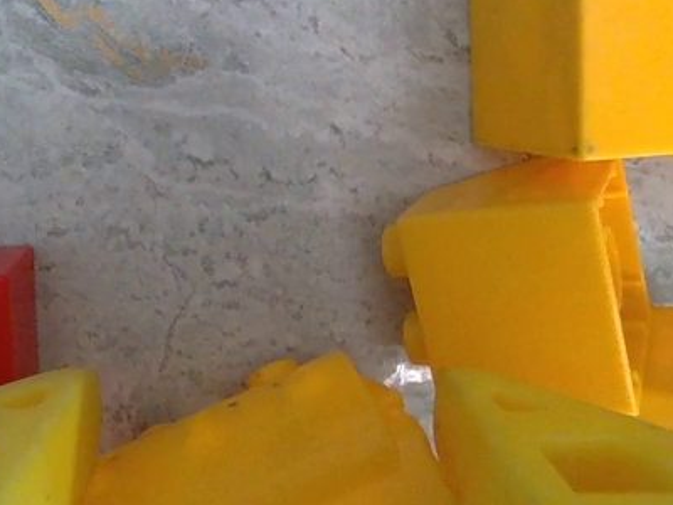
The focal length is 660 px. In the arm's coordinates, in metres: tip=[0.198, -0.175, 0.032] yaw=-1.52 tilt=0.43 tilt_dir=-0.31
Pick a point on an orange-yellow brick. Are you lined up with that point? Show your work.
Orange-yellow brick: at (266, 494)
Going straight down, the gripper lands at: (266, 405)
Error right in the image ≈ -0.002 m
Error up in the image ≈ -0.005 m
Image right, in the arm's axes = (cos(yaw), sin(yaw)) = (cos(-1.52), sin(-1.52)) = (0.051, -0.999)
Image up, in the arm's axes = (-sin(yaw), cos(yaw)) = (0.999, 0.051)
Move = error right × image right + error up × image up = -0.002 × (0.051, -0.999) + (-0.005) × (0.999, 0.051) = (-0.005, 0.002) m
New position = tip + move = (0.198, -0.175) + (-0.005, 0.002) = (0.193, -0.173) m
Length of the move = √((-0.005)² + 0.002²) = 0.005 m
Lined up (within 0.02 m)? 0.005 < 0.02, so yes
